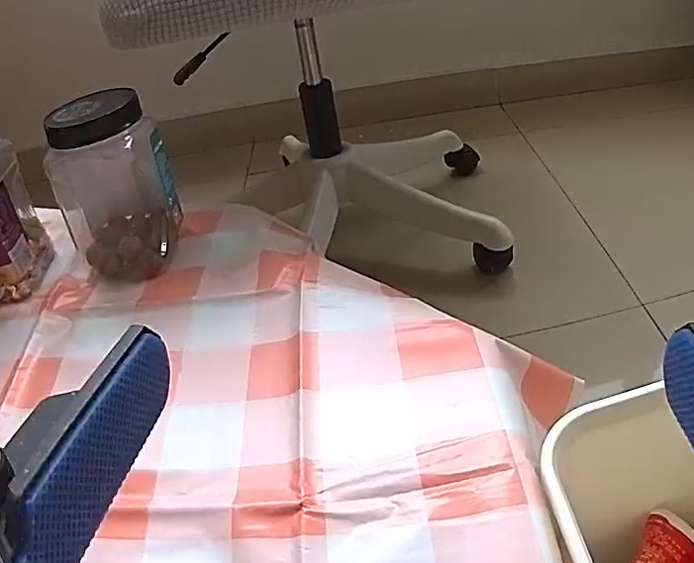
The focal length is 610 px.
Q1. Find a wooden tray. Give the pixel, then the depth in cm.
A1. No wooden tray in this image.

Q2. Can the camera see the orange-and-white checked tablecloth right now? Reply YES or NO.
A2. YES.

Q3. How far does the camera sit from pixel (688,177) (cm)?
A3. 98.8

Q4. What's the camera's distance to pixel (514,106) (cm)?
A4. 134.6

